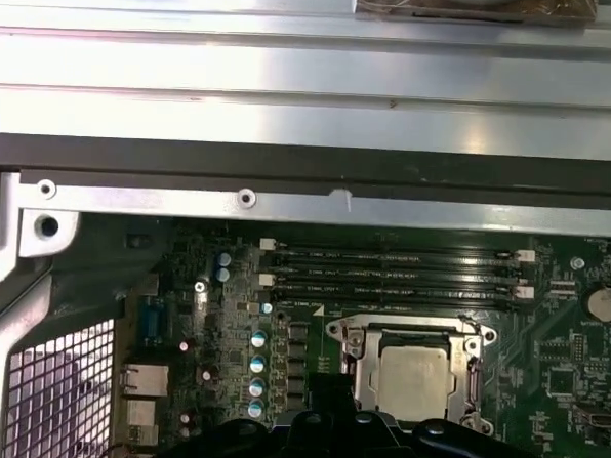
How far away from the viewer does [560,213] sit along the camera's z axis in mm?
99

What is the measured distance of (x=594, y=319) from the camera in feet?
0.80

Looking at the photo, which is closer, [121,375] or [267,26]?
[121,375]

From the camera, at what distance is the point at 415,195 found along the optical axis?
0.325 ft

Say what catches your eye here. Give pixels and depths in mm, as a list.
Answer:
- green motherboard [551, 363]: 244 mm
- cpu [416, 376]: 236 mm

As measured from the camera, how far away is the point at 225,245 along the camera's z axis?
24.8 cm

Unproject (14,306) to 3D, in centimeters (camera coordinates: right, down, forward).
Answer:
(-8.3, 2.2, 11.4)

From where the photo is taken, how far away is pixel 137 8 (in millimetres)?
278

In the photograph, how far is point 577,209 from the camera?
0.10 meters

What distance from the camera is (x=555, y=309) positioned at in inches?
9.67

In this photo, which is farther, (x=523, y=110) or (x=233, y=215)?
(x=523, y=110)

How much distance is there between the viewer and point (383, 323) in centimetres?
24.4

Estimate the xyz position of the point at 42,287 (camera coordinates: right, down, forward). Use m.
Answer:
(-0.075, 0.017, 0.115)

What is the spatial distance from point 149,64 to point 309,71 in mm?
110

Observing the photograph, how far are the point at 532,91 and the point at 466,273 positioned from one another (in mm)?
137

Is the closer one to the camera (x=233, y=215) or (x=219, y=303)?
(x=233, y=215)

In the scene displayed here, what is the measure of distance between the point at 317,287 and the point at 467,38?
198mm
